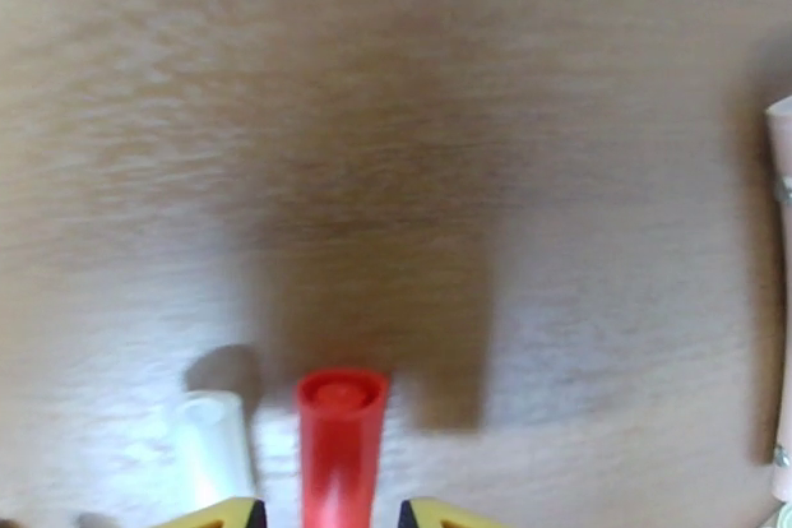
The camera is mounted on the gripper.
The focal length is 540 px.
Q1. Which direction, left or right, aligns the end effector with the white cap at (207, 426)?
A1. Left.

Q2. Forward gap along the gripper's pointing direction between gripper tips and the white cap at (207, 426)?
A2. Roughly 0.014 metres.

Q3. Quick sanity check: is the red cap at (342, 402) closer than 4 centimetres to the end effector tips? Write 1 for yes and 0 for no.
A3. 1

